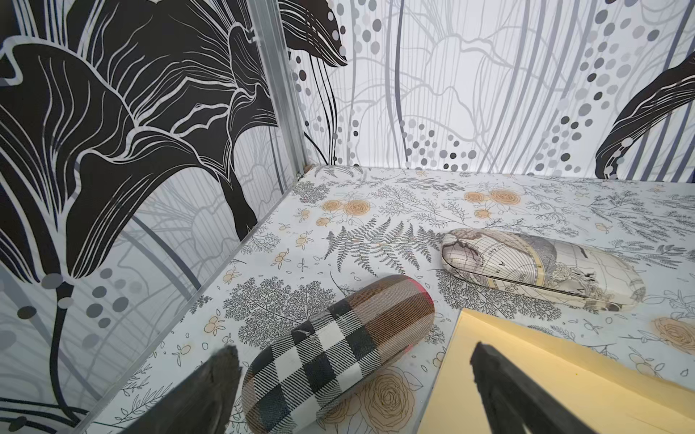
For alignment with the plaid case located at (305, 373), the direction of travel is left.
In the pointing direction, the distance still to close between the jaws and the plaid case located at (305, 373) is 4.2cm.
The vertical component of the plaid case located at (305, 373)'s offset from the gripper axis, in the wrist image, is 7.6cm down.
